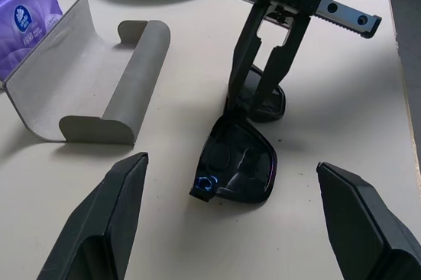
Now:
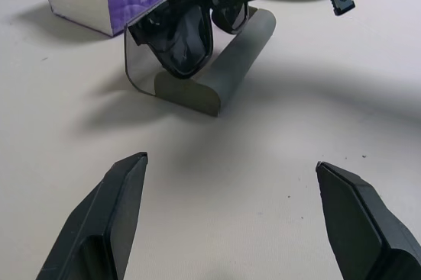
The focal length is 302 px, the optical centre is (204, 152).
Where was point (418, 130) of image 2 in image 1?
[321, 101]
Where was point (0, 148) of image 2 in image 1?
out of view
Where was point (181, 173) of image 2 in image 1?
hidden
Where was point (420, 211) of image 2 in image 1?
hidden
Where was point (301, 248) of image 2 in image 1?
[243, 252]
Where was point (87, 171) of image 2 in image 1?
[10, 247]
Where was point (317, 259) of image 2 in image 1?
[259, 257]
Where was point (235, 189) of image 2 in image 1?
[168, 214]
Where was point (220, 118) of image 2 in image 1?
[137, 145]
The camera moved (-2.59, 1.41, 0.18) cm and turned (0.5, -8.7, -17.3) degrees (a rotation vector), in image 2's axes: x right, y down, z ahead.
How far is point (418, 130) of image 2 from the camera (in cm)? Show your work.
In image 1: (321, 101)
Lens distortion: small
Corrected for the turn = (321, 101) rotated by (-0.5, 8.7, 17.3) degrees = (387, 147)
Parallax in x = 387 − 418 = -31 px
Pixels from centre = 387 − 204 = 183 px
Depth = (focal length × move right − pixels from centre × move ahead) ÷ parallax = (302 × (-2.59) − 183 × 0.18) ÷ (-31) = (-782.18 − 32.94) ÷ (-31) = -815.12 ÷ (-31) = 26.3 cm
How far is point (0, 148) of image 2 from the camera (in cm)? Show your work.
In image 1: out of view, so can't triangulate
Depth by eye ≈ 21.0 cm
